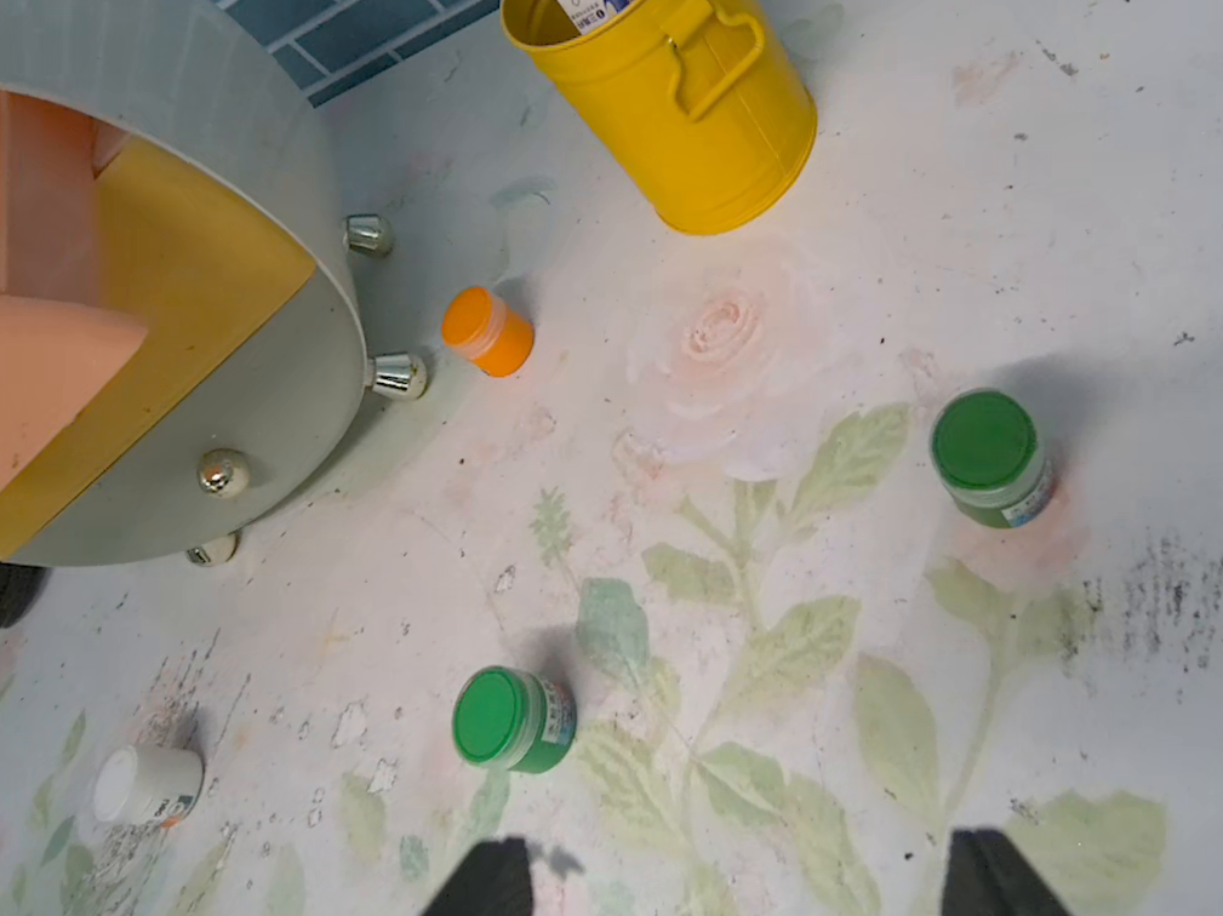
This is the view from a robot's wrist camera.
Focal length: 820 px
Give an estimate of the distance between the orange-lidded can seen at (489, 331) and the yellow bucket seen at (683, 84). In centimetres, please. 15.4 cm.
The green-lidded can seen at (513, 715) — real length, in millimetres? 46 mm.
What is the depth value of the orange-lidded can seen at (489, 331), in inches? 16.0 in.
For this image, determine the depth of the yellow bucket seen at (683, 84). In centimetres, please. 32.5 cm.
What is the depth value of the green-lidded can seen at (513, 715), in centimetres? 30.0 cm.
